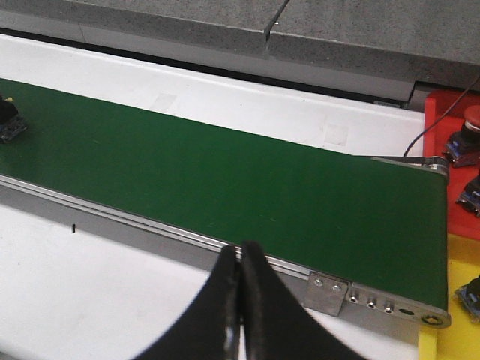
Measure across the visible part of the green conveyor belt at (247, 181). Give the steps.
Real size ~ 50.2 cm
Opposite edges: (22, 113), (445, 242)
Size in the image = sqrt((445 - 22)**2 + (242 - 113)**2) = 442 px
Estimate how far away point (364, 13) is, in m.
0.572
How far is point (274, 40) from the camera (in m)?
0.550
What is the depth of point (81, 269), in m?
0.406
